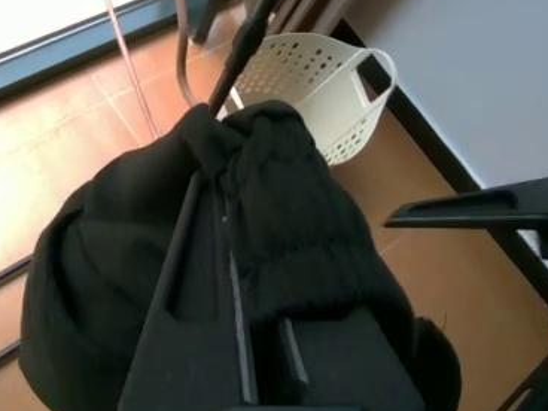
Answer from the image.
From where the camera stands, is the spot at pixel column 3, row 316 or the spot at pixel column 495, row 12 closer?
spot at pixel column 3, row 316
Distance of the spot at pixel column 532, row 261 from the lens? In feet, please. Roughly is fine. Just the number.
5
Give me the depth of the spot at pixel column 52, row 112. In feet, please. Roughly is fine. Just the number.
4
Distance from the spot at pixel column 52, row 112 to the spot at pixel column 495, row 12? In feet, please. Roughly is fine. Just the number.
4
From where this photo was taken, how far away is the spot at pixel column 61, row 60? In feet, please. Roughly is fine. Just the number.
4
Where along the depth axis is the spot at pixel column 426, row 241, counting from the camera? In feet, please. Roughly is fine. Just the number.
5
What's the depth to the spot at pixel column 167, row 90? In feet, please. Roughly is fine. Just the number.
5
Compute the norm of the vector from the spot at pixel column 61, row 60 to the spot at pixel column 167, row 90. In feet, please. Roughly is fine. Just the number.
1
